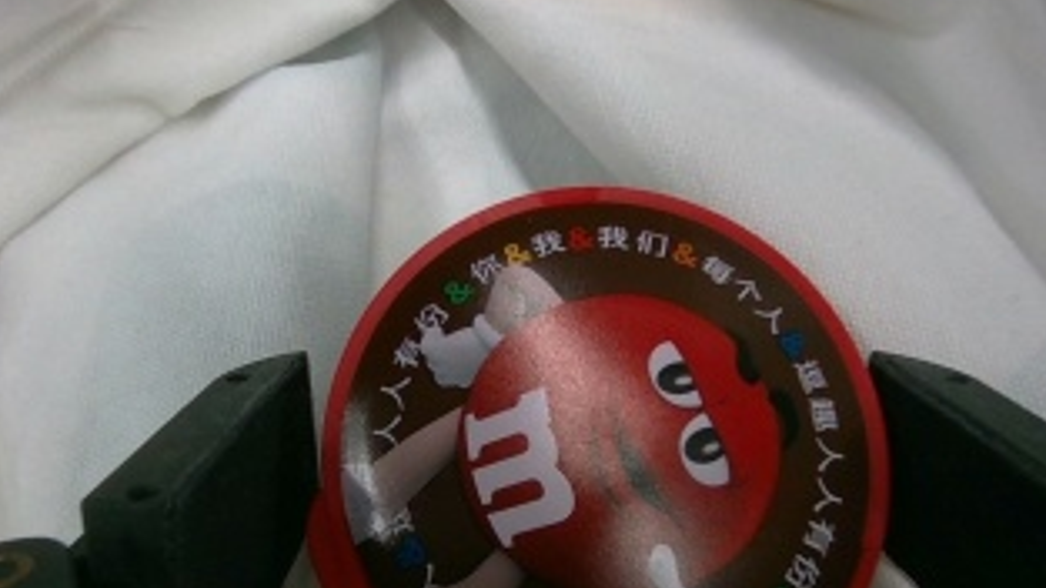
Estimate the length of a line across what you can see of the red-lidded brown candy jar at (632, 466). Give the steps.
Real size: about 5.6 cm
Edge pixels: (322, 466), (887, 466)
Apparent size = 887 - 322 = 565 px
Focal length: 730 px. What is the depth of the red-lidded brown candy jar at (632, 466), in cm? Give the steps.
Depth = focal length * real size / apparent size = 730 * 5.6 / 565 = 7.2 cm
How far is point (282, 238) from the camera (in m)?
0.129
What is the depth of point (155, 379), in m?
0.112
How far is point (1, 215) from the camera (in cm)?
13.5
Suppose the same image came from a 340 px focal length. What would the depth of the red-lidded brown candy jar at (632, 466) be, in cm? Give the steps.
Depth = focal length * real size / apparent size = 340 * 5.6 / 565 = 3.4 cm
